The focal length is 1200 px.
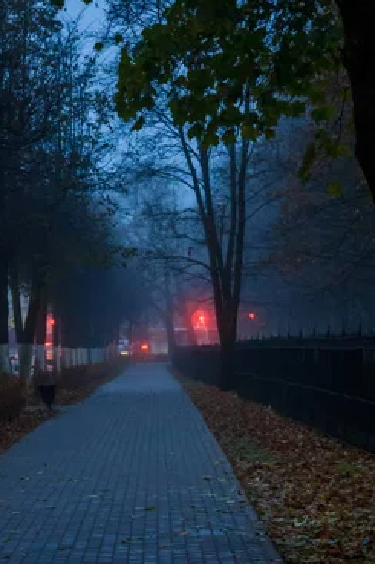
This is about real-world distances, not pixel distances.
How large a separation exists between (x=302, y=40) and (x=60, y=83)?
58.3ft

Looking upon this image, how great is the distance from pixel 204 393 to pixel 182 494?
28324 millimetres

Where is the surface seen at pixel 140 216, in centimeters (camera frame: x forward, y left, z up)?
(3903, 154, 210)

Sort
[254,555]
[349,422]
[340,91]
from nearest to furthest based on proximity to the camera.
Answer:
[254,555]
[340,91]
[349,422]

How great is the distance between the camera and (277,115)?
34.0ft

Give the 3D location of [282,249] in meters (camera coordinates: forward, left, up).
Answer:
(44.85, -3.52, 1.22)

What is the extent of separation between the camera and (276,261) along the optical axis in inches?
1724

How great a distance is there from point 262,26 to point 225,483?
5992 millimetres

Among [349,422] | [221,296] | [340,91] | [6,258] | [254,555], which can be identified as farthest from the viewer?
[221,296]

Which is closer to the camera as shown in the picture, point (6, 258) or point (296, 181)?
point (6, 258)

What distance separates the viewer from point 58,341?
2139 inches

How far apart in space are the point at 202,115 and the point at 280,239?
37.2 metres

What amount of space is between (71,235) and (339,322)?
123 ft

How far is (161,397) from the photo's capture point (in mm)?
38389

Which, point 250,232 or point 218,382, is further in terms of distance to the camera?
point 250,232

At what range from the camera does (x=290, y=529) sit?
35.5 ft

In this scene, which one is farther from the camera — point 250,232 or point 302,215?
point 250,232

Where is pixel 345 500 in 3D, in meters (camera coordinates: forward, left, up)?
(12.36, -1.63, -2.25)

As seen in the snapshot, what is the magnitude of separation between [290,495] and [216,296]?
1036 inches

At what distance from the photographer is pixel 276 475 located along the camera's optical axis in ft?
49.3

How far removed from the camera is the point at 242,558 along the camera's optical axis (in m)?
9.20

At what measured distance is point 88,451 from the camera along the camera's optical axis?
1889 cm

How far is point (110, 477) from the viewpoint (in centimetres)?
1514
